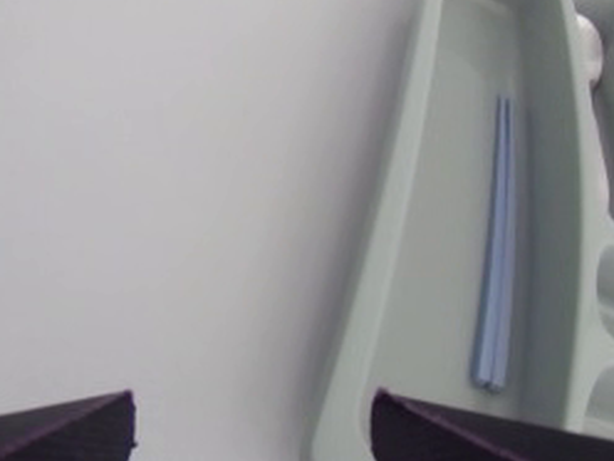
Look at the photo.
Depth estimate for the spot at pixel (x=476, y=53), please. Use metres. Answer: 0.328 metres
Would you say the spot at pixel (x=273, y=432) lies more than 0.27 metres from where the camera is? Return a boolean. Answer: False
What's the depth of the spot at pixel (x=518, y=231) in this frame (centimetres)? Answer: 25.0 centimetres
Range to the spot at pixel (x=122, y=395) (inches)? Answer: 4.1 inches
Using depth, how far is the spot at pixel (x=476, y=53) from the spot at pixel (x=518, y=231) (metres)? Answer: 0.135 metres
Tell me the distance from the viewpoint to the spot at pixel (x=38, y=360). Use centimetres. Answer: 17.3 centimetres
